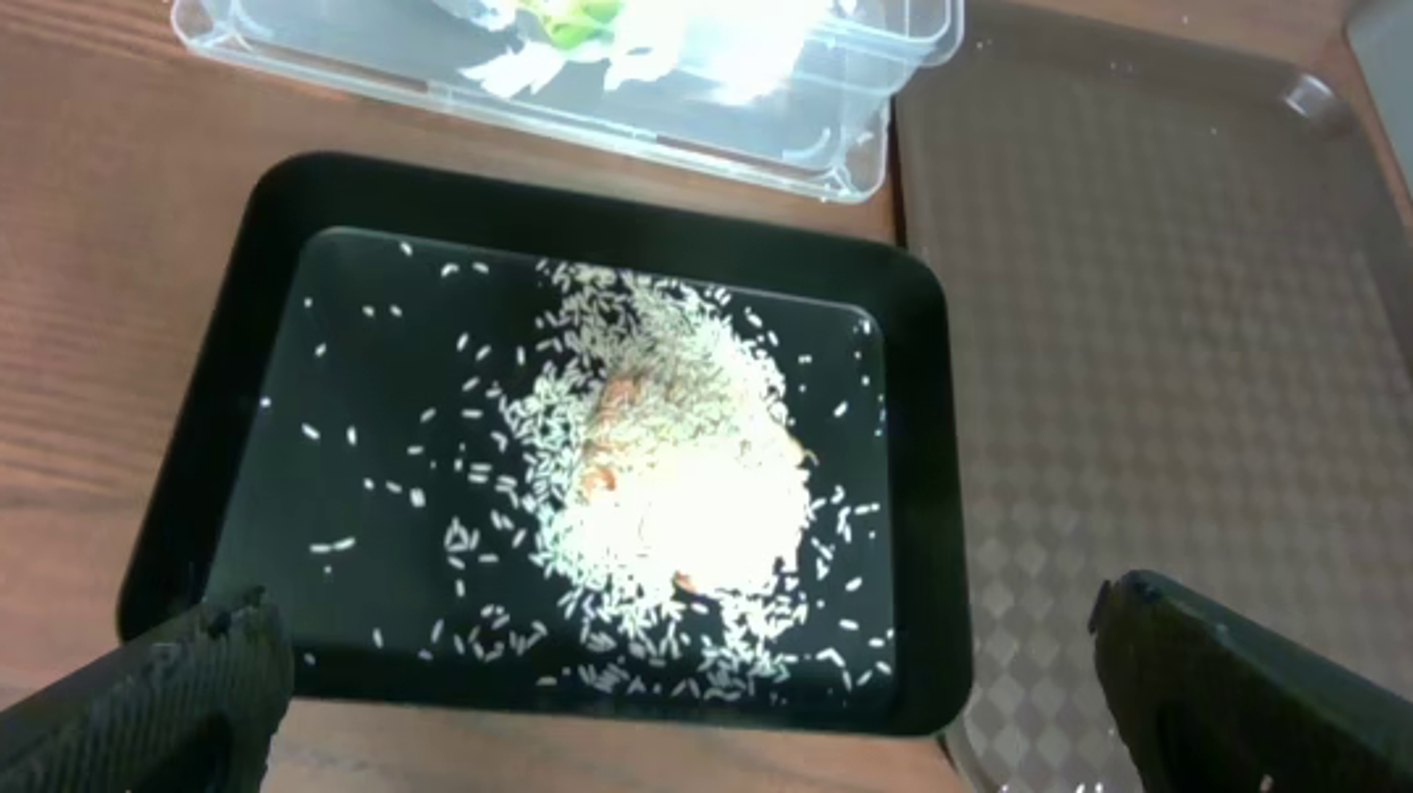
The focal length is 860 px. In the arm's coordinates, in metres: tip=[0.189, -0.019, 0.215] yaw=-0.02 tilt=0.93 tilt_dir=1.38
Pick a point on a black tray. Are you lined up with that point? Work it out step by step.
Black tray: at (358, 227)
Spot straight below the gripper: (527, 695)
Error right in the picture ≈ -0.084 m
Error up in the picture ≈ 0.173 m
Picture right, in the arm's axes = (cos(yaw), sin(yaw)) = (cos(-0.02), sin(-0.02)) = (1.000, -0.020)
Picture up, in the arm's axes = (-sin(yaw), cos(yaw)) = (0.020, 1.000)
Move = error right × picture right + error up × picture up = -0.084 × (1.000, -0.020) + 0.173 × (0.020, 1.000) = (-0.081, 0.175) m
Goal = tip + move = (0.189, -0.019) + (-0.081, 0.175) = (0.108, 0.156) m
Length of the move = √((-0.081)² + 0.175²) = 0.193 m
Lined up (within 0.02 m)? 0.193 ≥ 0.02, so no
